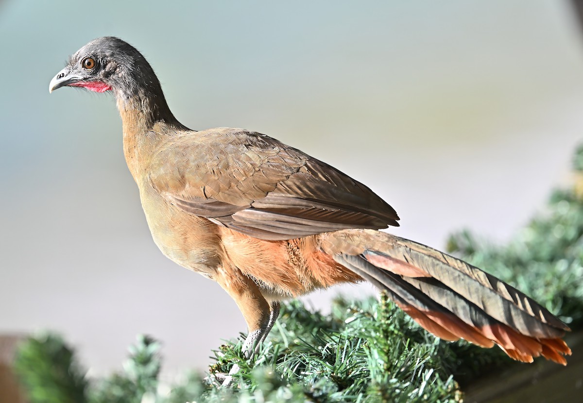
Operator: longest dimension the bird
Robot: 0.500 m
